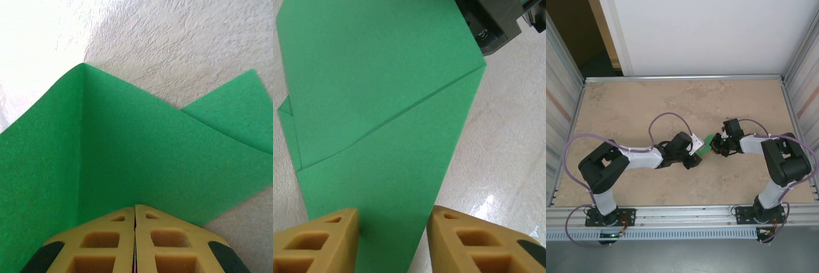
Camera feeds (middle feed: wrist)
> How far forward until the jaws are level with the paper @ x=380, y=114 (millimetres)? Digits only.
17
